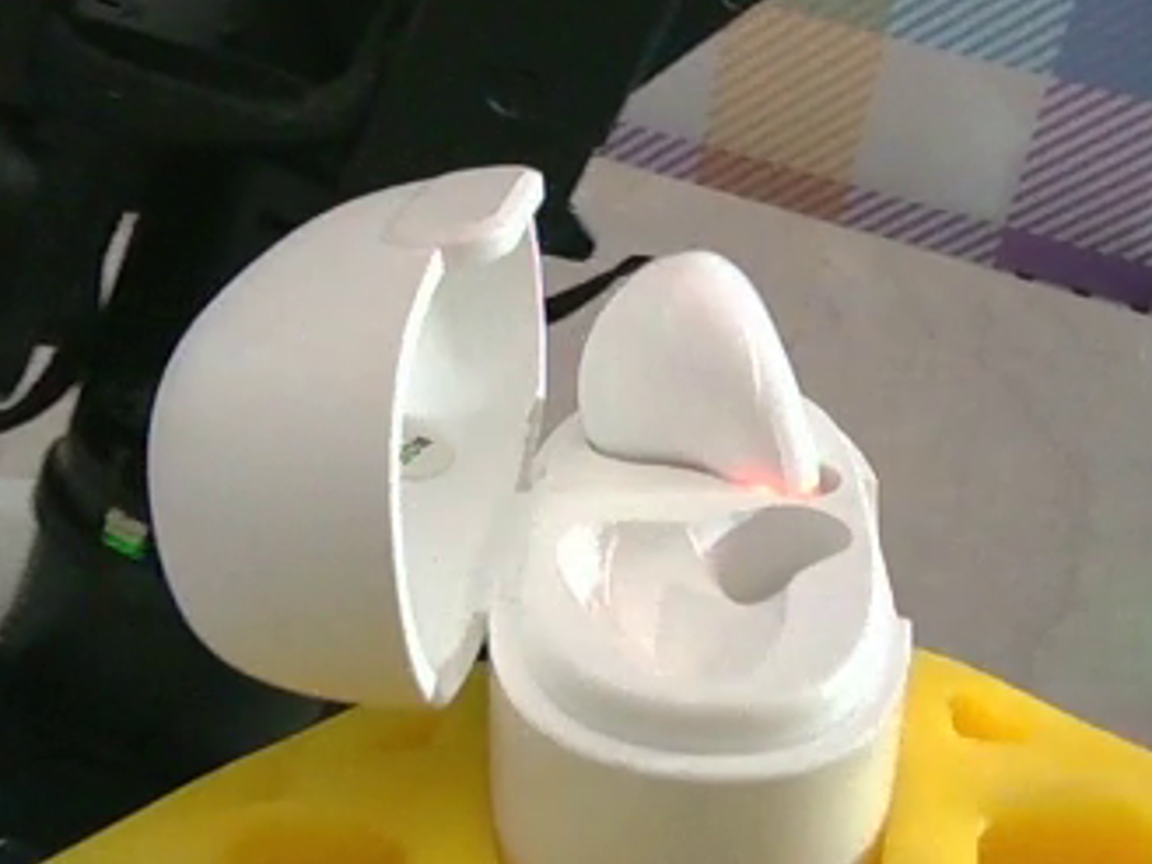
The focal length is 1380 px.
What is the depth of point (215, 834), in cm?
6.4
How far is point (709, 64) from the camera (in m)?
0.768
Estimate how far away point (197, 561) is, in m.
0.068
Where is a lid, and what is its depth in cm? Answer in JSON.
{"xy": [351, 400], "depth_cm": 6.6}
